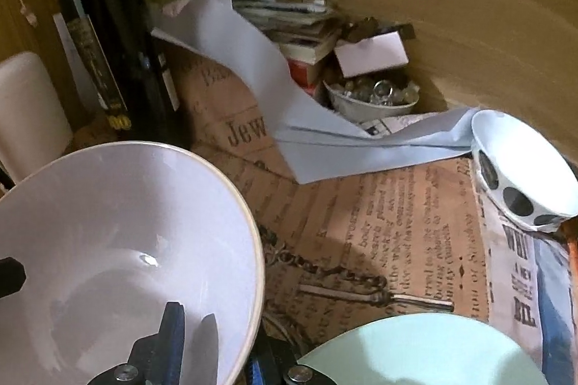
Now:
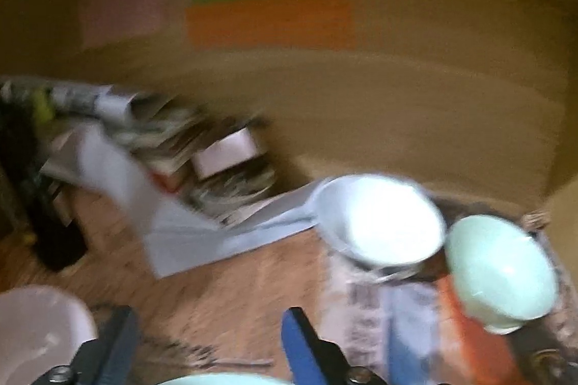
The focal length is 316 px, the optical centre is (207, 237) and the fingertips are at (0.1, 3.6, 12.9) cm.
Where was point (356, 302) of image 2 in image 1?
[514, 247]
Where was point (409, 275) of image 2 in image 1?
[552, 231]
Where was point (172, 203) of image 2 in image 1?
[309, 99]
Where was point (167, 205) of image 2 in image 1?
[304, 100]
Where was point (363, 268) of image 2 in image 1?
[515, 212]
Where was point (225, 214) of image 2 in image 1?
[369, 122]
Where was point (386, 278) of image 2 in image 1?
[537, 228]
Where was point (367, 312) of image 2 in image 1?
[522, 260]
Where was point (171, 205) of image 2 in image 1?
[309, 101]
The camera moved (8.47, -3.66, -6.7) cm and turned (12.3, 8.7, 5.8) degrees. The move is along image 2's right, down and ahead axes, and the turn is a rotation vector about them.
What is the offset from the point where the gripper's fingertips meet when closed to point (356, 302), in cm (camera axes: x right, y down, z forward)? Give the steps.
In image 1: (514, 247)
Lens distortion: too large to triangulate
Estimated depth ≈ 26.6 cm
Right of the camera ≈ 13.9 cm
Down from the camera ≈ 6.1 cm
From the fingertips = (right, down, depth) - fingertips = (13.9, 6.1, 26.6) - (0.1, 3.6, 12.9) = (13.8, 2.5, 13.7) cm
Would closing now pinch that exact spot? no
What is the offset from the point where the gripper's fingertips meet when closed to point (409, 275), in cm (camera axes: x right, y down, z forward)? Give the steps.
In image 1: (552, 231)
Lens distortion: too large to triangulate
Estimated depth ≈ 26.4 cm
Right of the camera ≈ 20.0 cm
Down from the camera ≈ 3.8 cm
From the fingertips = (right, down, depth) - fingertips = (20.0, 3.8, 26.4) - (0.1, 3.6, 12.9) = (19.9, 0.2, 13.5) cm
Would closing now pinch that exact spot? no
